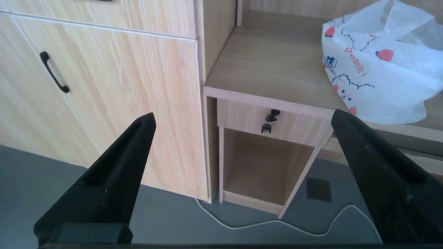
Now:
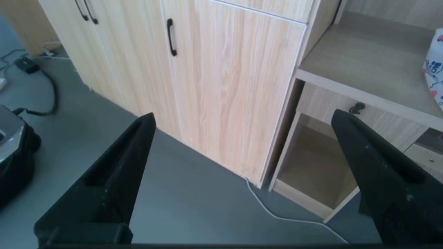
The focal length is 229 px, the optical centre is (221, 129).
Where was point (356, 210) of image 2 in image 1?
[304, 197]
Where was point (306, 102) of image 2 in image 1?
[224, 117]
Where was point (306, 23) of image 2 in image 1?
[195, 38]
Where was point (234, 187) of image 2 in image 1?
[184, 210]
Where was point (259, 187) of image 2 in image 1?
[209, 202]
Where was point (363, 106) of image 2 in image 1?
[278, 112]
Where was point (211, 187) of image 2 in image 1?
[159, 217]
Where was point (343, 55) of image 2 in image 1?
[249, 60]
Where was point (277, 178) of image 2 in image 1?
[224, 189]
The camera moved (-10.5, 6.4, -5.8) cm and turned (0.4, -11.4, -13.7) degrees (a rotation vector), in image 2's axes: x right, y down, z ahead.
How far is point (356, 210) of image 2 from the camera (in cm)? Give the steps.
In image 1: (304, 197)
Lens distortion: small
Without the rotation = (304, 197) rotated by (-0.4, 11.4, 13.7) degrees = (339, 230)
Parallax in y = 230 - 210 = 20 px
Pixels from centre = 230 - 129 = 101 px
Depth = (focal length * move down - pixels from centre * move ahead) / parallax = (229 * 6.4 - 101 * (-5.8)) / 20 = (1465.6 - (-585.8)) / 20 = 2051.4 / 20 = 102.6 cm
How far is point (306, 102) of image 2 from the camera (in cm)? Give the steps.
In image 1: (224, 117)
Lens distortion: small
Without the rotation = (224, 117) rotated by (-0.4, 11.4, 13.7) degrees = (273, 125)
Parallax in x = 273 - 306 = -33 px
Pixels from centre = 273 - 221 = 52 px
Depth = (focal length * move right - pixels from centre * move ahead) / parallax = (229 * (-10.5) - 52 * (-5.8)) / (-33) = (-2404.5 - (-301.6)) / (-33) = -2102.9 / (-33) = 63.7 cm
